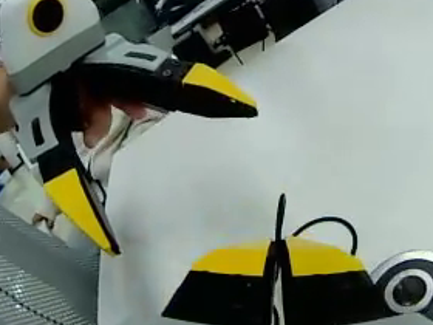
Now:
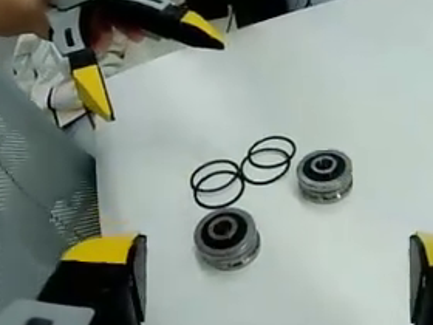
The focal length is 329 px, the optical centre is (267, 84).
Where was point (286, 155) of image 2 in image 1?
hidden
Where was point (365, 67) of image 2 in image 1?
[431, 62]
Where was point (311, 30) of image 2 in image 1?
[347, 28]
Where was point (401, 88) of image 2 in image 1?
out of view
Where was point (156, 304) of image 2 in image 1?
out of view
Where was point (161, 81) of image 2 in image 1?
[175, 142]
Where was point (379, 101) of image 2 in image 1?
out of view
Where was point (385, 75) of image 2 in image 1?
out of view
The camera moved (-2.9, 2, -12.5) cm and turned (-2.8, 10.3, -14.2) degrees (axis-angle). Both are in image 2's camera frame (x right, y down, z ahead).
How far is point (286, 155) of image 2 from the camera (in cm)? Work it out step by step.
Same point in image 1: hidden, so can't triangulate
Estimated depth ~ 28.2 cm
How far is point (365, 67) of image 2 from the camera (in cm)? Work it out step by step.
Same point in image 1: (431, 62)
Lens distortion: too large to triangulate
Estimated depth ~ 40.7 cm
